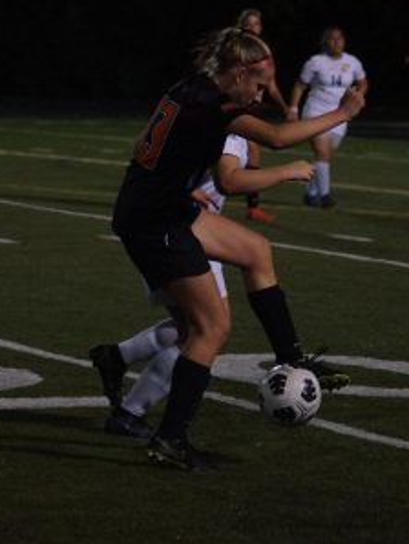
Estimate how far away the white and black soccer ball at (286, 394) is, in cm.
1776.6
